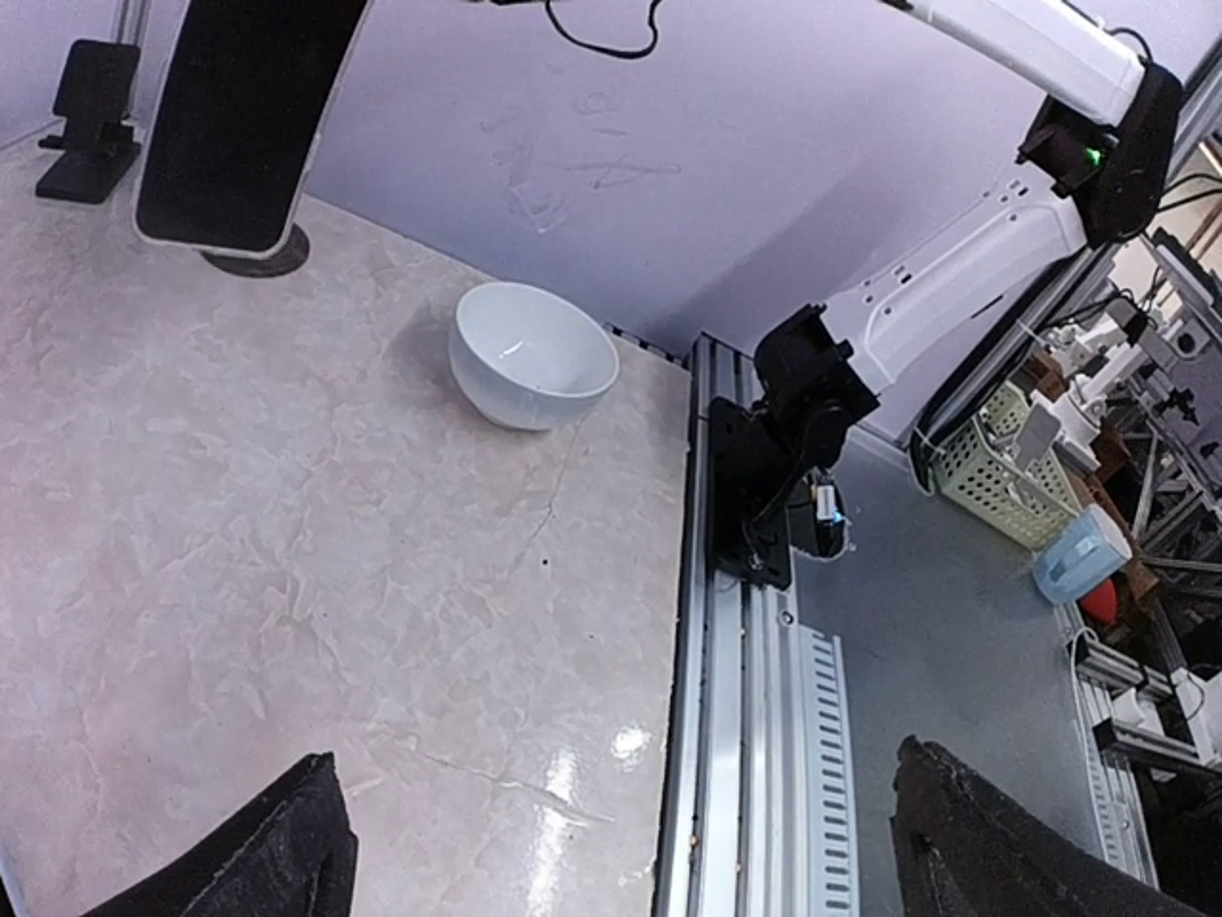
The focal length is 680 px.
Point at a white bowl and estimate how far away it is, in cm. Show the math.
Pixel: (554, 358)
Edge pixels: (460, 302), (589, 410)
Size in pixels = √((589 - 460)² + (410 - 302)²) = 168 px
Actual size ≈ 11.4 cm
Distance = focal length · actual size / size in pixels = 680 · 11.4 / 168 = 46.1 cm
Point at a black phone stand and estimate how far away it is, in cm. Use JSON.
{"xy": [100, 144], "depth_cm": 40.2}
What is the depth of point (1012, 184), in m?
0.365
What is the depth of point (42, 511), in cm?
25.8
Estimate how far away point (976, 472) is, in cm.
68.6
